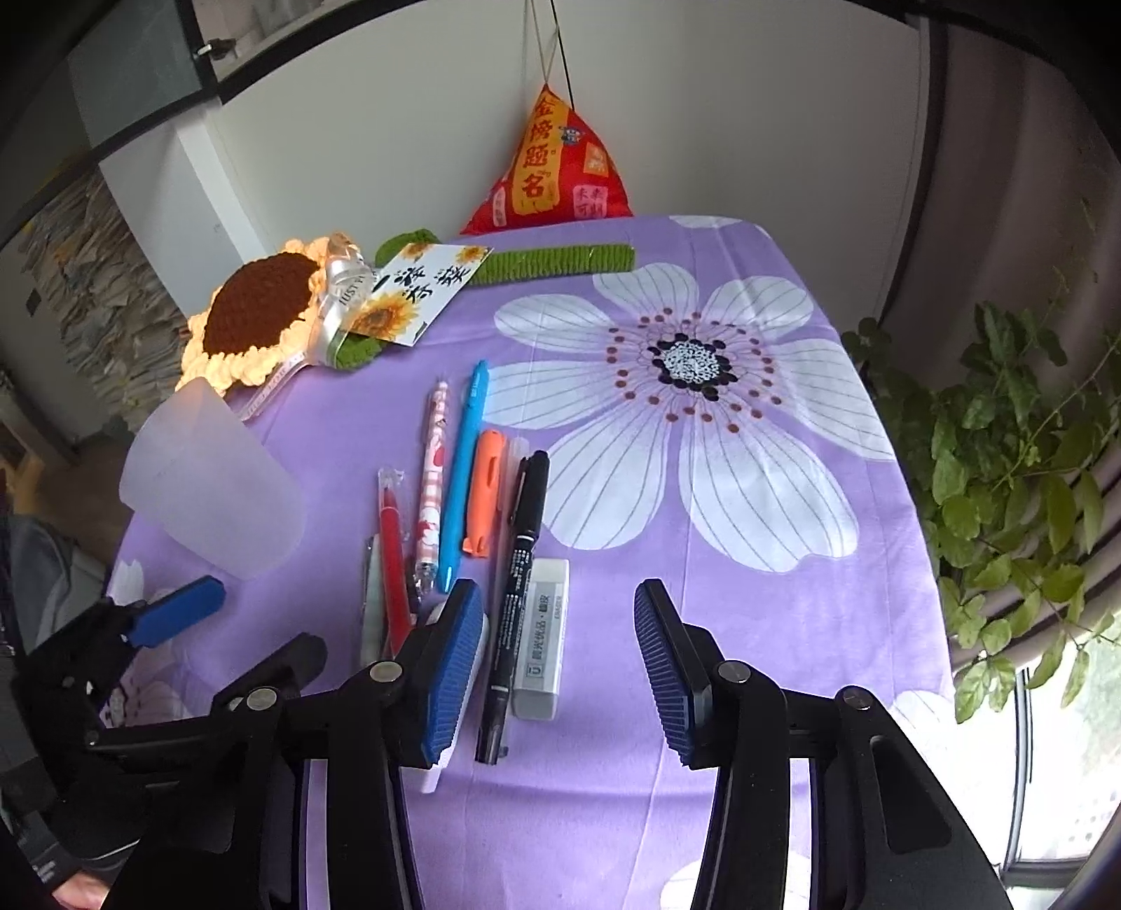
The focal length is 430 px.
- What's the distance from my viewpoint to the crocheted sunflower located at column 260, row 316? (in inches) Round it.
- 11 inches
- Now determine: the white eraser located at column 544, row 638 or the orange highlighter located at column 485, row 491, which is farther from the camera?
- The orange highlighter
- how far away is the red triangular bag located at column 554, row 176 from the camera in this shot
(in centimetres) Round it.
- 37 centimetres
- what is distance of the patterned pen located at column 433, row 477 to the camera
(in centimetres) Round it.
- 21 centimetres
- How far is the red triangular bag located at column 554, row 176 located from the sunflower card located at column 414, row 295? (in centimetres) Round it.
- 23 centimetres
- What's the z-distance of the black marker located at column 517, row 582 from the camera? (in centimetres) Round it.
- 16 centimetres
